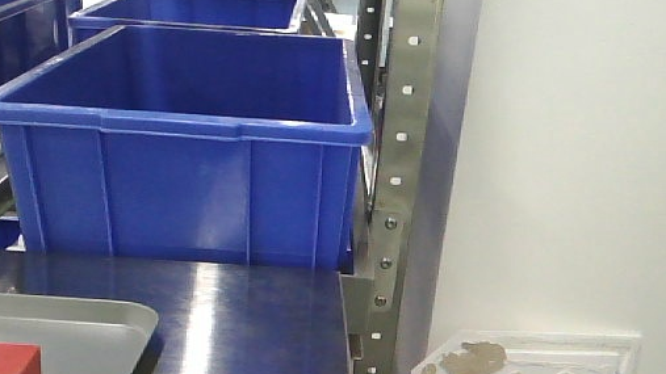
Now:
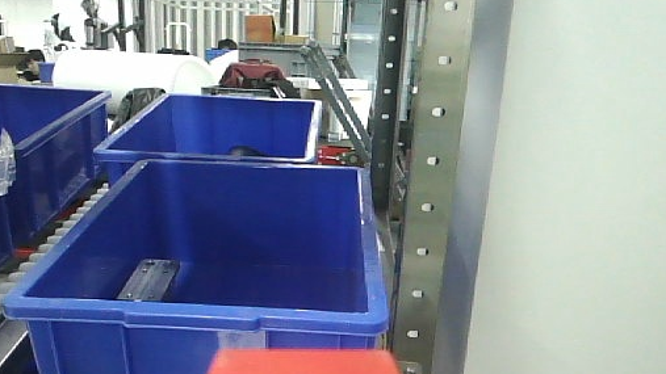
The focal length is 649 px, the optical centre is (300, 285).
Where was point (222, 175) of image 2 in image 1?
[203, 42]
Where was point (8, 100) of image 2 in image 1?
out of view
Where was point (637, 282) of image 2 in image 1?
[620, 140]
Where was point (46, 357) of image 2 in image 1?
[19, 166]
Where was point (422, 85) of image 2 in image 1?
out of view
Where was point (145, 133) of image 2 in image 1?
[122, 12]
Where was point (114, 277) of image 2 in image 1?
hidden
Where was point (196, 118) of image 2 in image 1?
[176, 10]
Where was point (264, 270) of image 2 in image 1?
hidden
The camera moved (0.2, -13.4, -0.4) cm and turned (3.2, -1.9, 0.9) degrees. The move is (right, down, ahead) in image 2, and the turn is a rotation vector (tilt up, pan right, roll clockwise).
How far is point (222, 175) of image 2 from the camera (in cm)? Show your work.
In image 1: (203, 42)
Lens distortion: small
Without the rotation = (203, 42) rotated by (-3.2, 1.9, -0.9) degrees = (223, 85)
Parallax in y = 85 - 175 = -90 px
Pixels from centre = 85 - 285 = -200 px
Depth = (focal length * move down - pixels from centre * move ahead) / parallax = (649 * (-13.4) - (-200) * (-0.4)) / (-90) = (-8696.6 - 80) / (-90) = -8776.6 / (-90) = 97.5 cm
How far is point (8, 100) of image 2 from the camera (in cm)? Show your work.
In image 1: out of view, so can't triangulate
Estimated depth ≈ 142.8 cm
